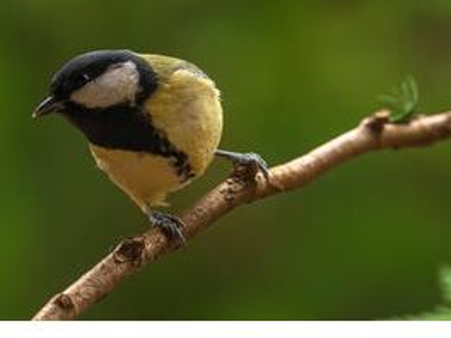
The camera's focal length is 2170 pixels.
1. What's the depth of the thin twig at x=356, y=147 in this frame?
Roughly 60.0 centimetres.
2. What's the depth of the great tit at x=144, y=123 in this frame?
Roughly 59.2 centimetres.
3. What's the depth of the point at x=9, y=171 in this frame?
Roughly 67.5 centimetres.
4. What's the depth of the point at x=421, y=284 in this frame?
Roughly 71.2 centimetres.
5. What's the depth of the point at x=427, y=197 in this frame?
Roughly 71.1 centimetres.
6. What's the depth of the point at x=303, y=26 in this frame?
Roughly 69.3 centimetres.
